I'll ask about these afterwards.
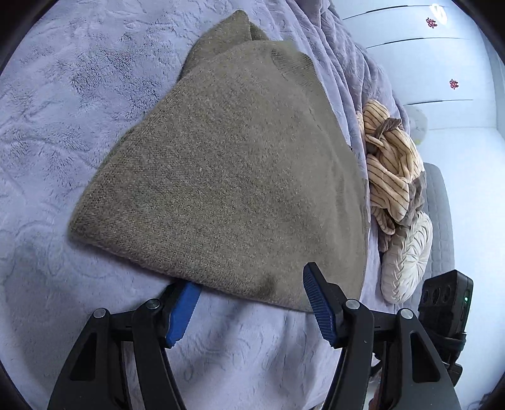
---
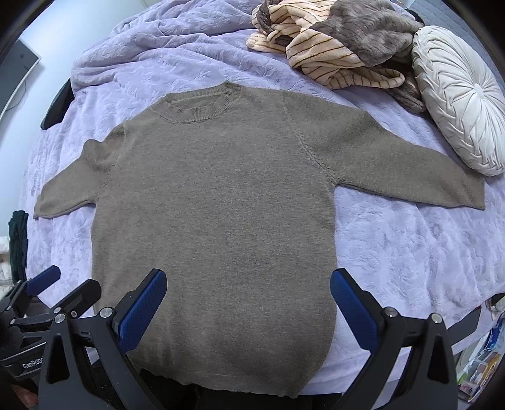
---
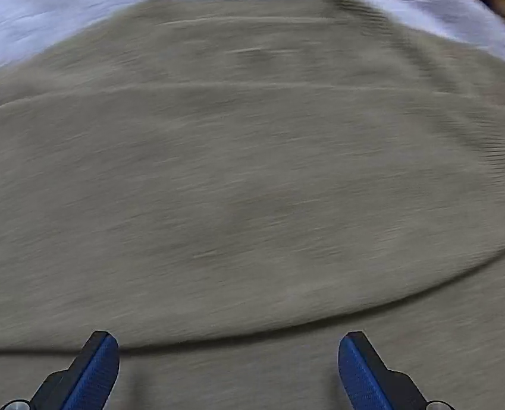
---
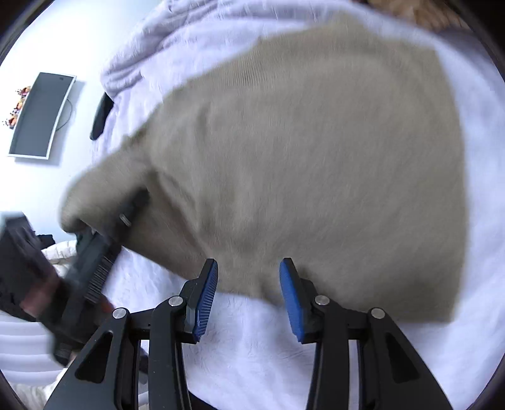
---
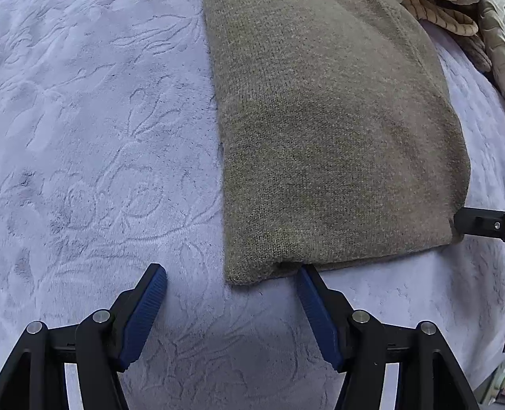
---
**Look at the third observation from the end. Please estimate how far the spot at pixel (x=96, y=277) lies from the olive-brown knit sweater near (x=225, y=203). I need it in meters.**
0.054

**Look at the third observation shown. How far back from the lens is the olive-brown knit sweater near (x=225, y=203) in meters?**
0.133

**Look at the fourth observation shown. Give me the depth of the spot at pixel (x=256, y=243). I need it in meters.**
0.157

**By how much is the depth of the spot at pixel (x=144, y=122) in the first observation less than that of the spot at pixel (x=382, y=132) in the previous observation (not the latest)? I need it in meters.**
0.038

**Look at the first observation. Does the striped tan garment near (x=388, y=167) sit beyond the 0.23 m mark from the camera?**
yes

